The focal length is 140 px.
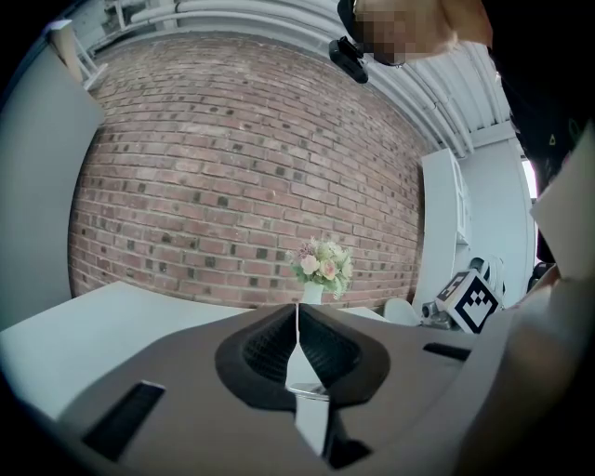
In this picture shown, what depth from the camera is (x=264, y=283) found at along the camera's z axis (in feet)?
1.84

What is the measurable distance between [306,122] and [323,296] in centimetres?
89.1

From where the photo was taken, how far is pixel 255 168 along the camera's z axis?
537mm

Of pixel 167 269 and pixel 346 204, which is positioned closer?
pixel 167 269

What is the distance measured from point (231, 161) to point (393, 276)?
1159 mm

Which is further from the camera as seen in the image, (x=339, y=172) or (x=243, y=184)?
(x=339, y=172)

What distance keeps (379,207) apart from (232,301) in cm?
92.3

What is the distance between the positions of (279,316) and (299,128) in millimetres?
778

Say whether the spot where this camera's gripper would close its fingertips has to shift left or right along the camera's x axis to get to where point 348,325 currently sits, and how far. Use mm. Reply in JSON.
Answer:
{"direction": "right", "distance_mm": 19}

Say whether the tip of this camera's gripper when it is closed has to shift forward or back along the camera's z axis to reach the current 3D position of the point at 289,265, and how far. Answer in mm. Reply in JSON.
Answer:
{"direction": "forward", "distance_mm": 487}

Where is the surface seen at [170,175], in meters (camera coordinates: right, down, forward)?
(-0.502, -0.242, 0.422)

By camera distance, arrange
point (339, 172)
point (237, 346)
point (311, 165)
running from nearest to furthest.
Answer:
point (237, 346), point (311, 165), point (339, 172)

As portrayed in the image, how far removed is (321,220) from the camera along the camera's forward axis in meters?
0.64

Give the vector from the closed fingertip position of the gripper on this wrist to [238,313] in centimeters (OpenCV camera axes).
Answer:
(-22.7, 24.1, 35.8)

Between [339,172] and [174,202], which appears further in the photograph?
[339,172]

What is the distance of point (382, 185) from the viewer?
0.79 metres

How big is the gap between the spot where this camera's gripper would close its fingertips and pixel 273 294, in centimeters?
51.8

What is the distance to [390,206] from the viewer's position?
0.81 meters

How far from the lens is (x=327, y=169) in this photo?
65.0cm

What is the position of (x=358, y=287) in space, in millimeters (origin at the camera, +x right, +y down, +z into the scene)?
(349, 295, 732)

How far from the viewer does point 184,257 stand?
1.491 feet

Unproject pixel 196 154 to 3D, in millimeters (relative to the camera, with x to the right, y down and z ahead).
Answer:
(-407, -330, 454)

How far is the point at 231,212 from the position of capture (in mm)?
513

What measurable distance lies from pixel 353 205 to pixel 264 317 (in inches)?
29.01

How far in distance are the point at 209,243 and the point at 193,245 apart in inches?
2.54

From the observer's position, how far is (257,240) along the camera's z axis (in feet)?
1.80

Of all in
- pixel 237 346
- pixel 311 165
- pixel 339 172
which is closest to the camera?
pixel 237 346
